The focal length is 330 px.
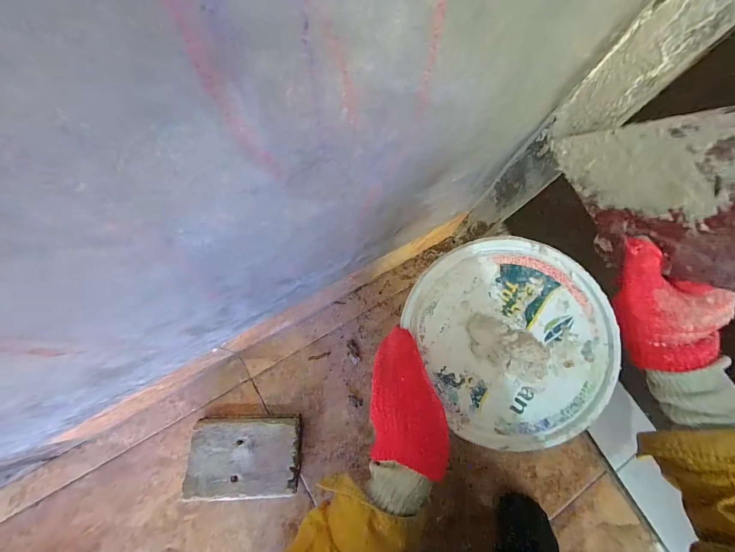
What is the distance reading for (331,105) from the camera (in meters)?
0.143

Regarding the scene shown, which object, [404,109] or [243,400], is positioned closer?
[404,109]

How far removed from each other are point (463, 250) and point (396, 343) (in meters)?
0.103

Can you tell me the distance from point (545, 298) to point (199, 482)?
0.441 m

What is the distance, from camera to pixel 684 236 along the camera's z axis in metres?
0.241

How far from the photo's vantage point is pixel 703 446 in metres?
0.270

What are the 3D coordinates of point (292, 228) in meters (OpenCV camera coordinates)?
(-0.051, -0.032, 0.223)

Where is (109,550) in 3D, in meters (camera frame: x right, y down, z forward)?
(-0.317, 0.338, 0.407)

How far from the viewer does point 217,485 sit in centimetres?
40.6

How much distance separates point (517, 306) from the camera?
282mm

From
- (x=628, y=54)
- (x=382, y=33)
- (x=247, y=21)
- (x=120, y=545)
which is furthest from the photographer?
(x=120, y=545)

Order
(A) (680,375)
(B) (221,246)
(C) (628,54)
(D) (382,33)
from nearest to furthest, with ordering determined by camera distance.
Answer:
(D) (382,33) < (B) (221,246) < (C) (628,54) < (A) (680,375)

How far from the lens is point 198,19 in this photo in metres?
0.088

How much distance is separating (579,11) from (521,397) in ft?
0.857

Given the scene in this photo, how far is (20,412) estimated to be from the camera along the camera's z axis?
0.798ft

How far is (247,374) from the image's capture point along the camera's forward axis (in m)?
0.486

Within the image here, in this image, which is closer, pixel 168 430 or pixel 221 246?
pixel 221 246

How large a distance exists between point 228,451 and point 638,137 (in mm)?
523

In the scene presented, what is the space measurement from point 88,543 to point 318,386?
32.6 cm

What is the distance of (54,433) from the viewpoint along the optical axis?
0.329m

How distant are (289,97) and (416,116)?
83 mm

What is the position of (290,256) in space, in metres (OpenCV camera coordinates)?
(-0.062, -0.016, 0.268)
